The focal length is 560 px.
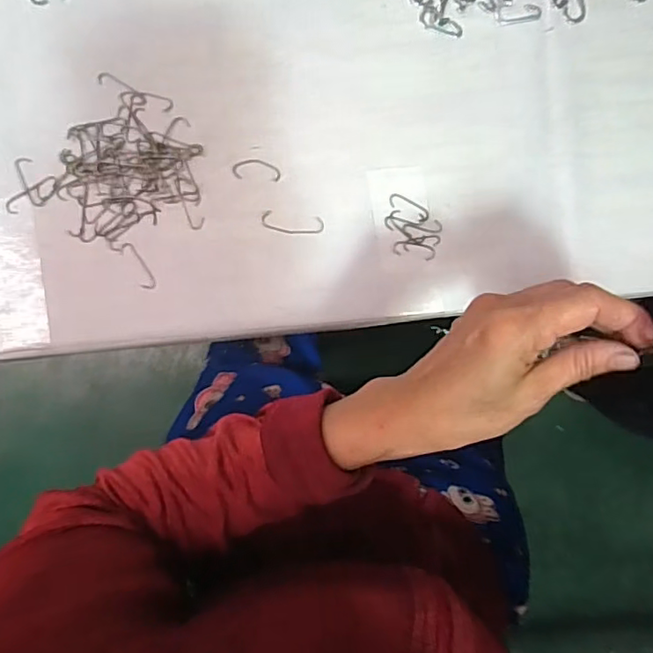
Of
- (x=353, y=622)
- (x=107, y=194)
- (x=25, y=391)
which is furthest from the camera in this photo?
(x=25, y=391)

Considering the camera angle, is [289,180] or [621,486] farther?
[621,486]

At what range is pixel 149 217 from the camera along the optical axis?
451 millimetres

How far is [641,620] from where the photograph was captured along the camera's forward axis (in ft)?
4.236

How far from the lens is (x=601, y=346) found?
270 millimetres

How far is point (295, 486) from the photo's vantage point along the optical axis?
30.6 centimetres

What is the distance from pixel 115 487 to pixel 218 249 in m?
0.204

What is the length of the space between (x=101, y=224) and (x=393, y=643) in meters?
0.362

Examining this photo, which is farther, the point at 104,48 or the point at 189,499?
the point at 104,48

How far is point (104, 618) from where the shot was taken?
235mm

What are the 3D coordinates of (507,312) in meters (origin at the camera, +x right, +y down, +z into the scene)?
(0.084, -0.006, 0.261)

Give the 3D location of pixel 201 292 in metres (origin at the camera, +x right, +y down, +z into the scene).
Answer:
(-0.102, -0.028, 0.458)

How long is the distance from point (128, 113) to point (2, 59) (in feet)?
0.344

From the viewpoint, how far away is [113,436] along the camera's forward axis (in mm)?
1263

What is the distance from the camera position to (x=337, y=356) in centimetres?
71.3

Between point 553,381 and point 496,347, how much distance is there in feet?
0.129

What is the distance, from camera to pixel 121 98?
1.476 ft

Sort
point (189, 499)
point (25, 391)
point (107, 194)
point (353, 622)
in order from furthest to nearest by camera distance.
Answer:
1. point (25, 391)
2. point (107, 194)
3. point (189, 499)
4. point (353, 622)

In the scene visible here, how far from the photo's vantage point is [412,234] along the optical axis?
45.8 cm

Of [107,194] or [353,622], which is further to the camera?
[107,194]

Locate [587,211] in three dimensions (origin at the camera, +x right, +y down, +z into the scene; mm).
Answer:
(216, -95, 462)

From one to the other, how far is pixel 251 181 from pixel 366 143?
0.321ft

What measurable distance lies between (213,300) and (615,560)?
50.43 inches
